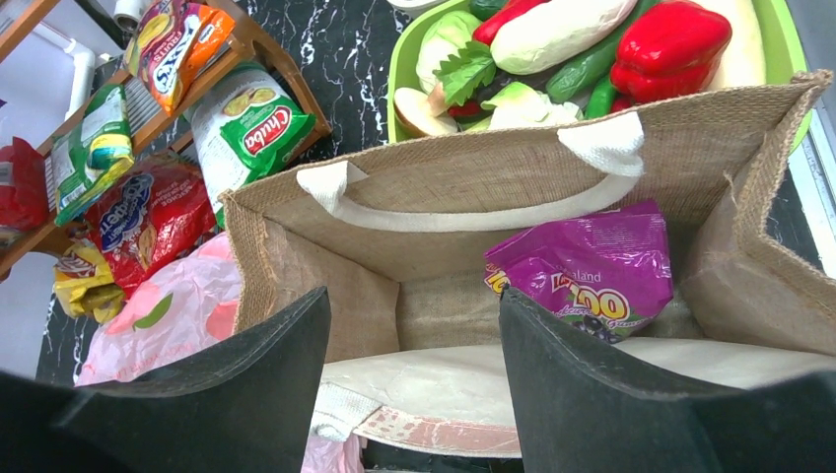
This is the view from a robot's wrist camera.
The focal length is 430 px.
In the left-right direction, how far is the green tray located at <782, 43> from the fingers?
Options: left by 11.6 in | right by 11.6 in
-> right by 11.6 in
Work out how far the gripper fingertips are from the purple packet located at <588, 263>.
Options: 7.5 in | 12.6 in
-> 7.5 in
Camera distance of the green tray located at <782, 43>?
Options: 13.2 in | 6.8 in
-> 13.2 in
